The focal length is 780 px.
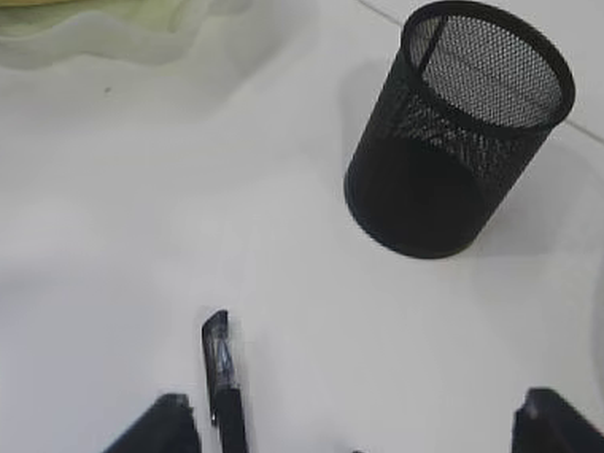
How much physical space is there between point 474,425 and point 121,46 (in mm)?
264

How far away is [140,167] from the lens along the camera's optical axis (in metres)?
0.40

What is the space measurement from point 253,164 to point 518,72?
14.4cm

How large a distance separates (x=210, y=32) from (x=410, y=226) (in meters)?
0.18

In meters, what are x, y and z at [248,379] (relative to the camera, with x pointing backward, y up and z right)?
(-0.344, -0.067, -0.023)

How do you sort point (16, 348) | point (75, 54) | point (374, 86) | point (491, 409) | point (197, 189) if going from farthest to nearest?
point (374, 86) → point (75, 54) → point (197, 189) → point (491, 409) → point (16, 348)

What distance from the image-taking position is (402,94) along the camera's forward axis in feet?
1.11

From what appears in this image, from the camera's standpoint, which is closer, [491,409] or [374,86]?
[491,409]

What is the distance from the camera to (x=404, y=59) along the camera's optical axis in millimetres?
333

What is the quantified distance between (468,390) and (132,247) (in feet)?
0.56

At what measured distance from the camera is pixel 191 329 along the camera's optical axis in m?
0.35

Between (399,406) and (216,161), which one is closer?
(399,406)

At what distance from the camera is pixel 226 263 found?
0.38 m

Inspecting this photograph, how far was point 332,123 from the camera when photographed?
44.8 centimetres

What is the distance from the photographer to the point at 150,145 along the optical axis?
408 millimetres

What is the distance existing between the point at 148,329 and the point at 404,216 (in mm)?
132

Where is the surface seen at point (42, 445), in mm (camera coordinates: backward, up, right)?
(-310, -85, -100)

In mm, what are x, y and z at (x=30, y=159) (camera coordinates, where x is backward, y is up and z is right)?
(-387, 32, -129)

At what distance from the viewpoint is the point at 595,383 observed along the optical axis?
382 mm

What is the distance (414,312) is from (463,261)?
46 mm

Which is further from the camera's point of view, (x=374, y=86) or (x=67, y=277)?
(x=374, y=86)

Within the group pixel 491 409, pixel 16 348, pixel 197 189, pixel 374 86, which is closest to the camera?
pixel 16 348

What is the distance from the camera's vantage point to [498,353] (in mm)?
379
